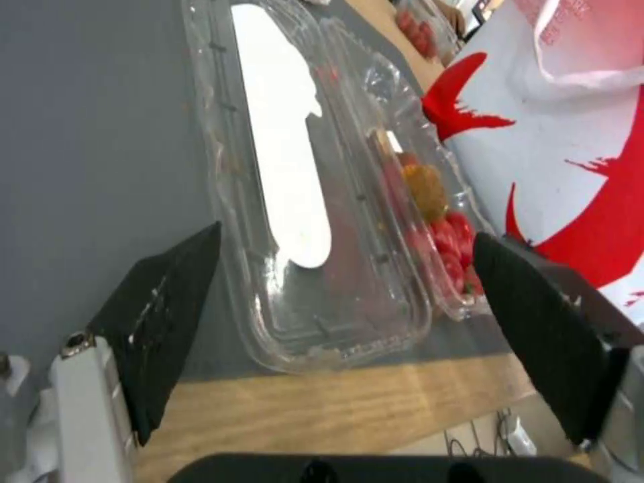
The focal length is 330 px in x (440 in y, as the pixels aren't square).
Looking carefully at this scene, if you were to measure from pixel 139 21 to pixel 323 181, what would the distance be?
0.111 metres

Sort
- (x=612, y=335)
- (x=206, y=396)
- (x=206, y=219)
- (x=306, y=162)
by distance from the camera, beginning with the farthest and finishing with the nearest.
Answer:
(x=306, y=162)
(x=206, y=219)
(x=206, y=396)
(x=612, y=335)

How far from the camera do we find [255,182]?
16.0 centimetres

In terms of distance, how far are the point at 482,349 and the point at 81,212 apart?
0.786 ft

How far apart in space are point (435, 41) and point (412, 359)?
704mm

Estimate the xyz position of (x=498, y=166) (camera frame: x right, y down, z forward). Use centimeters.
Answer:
(19.5, -6.3, 35.3)

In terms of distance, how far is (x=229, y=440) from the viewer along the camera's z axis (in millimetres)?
104

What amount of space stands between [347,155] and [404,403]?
0.122 m

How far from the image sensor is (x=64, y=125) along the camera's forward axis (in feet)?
0.366

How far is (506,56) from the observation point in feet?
1.150

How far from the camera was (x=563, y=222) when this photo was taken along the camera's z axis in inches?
12.03

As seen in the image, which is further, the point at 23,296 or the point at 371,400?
the point at 371,400

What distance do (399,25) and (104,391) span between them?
74.8 centimetres

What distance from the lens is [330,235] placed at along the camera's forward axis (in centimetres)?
17.6

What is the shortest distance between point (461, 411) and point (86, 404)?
186 millimetres

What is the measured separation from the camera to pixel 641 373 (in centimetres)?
6.9

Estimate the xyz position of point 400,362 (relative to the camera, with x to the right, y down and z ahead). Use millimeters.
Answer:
(42, 47, 170)

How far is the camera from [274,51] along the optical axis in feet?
0.725

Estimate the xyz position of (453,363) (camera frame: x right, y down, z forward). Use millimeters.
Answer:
(82, 55, 200)

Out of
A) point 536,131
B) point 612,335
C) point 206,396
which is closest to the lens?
point 612,335

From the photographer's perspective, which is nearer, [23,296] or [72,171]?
[23,296]

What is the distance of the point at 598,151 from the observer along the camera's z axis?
28.0 centimetres

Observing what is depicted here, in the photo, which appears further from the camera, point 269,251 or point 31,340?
point 269,251
